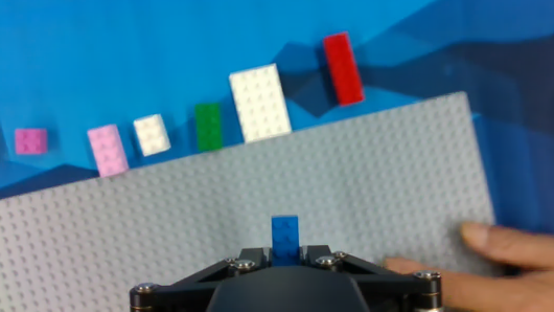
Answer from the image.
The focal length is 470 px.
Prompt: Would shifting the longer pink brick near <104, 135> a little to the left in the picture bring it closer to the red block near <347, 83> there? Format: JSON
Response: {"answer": "no"}

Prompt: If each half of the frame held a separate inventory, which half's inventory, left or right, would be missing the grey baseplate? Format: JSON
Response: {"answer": "left"}

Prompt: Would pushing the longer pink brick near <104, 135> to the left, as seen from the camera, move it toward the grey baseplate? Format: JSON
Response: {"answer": "no"}

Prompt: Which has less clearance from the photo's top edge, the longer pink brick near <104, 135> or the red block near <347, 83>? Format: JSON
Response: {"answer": "the red block"}

